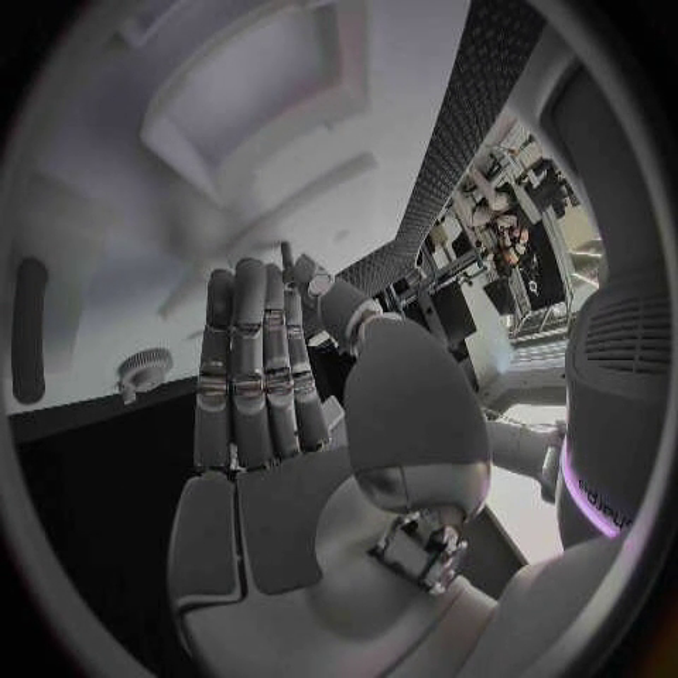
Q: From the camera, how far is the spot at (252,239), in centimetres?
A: Looks like 11.0 centimetres.
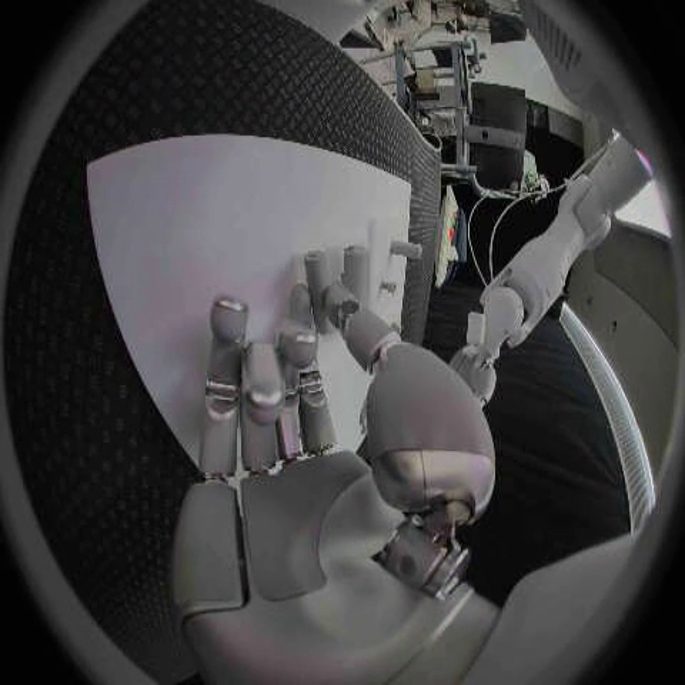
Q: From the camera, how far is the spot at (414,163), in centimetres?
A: Looks like 29.1 centimetres.
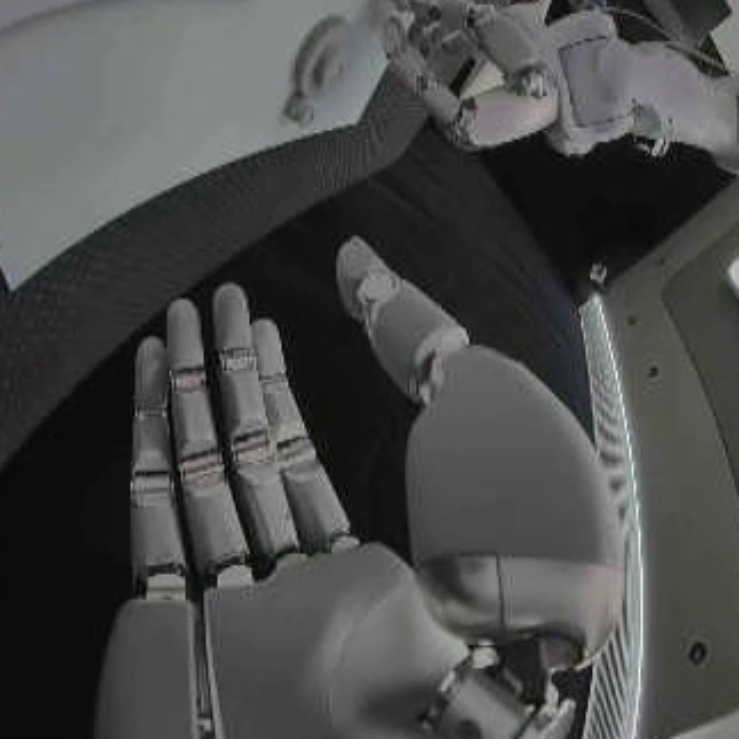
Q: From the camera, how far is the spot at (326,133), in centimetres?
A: Looks like 32.0 centimetres.
